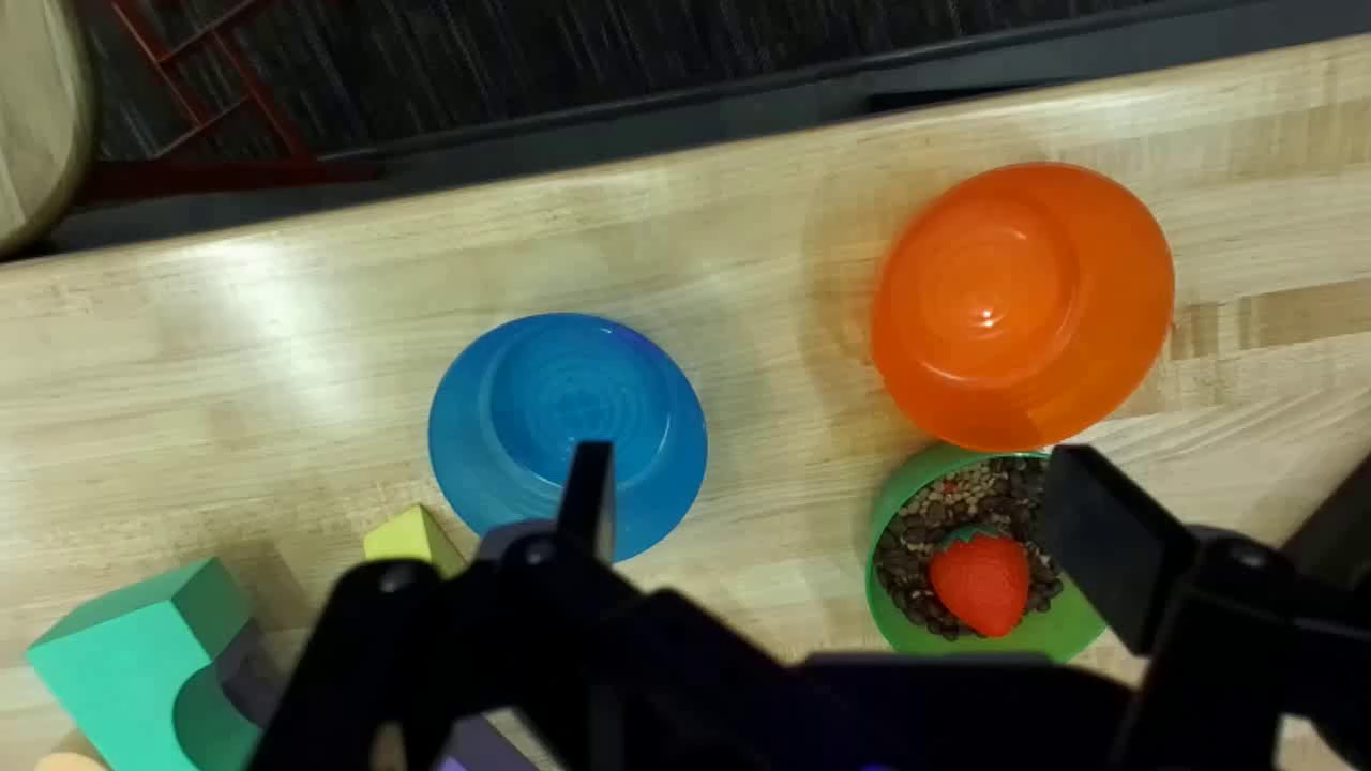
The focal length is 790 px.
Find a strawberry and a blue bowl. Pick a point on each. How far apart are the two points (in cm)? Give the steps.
Strawberry: at (981, 587), depth ≈ 35.3 cm
Blue bowl: at (561, 401), depth ≈ 37.4 cm
Gap across the image ≈ 20.9 cm
Depth gap = 37.4 - 35.3 = 2.1 cm
Total distance = √(gap across the image² + depth gap²) = √(20.9² + 2.1²) = 21.0 cm
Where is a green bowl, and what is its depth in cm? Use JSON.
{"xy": [904, 622], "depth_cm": 38.4}
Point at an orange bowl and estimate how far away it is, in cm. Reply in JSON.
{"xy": [1017, 312], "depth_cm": 36.1}
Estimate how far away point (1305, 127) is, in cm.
33.4
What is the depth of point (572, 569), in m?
0.110
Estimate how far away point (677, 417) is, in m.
0.369
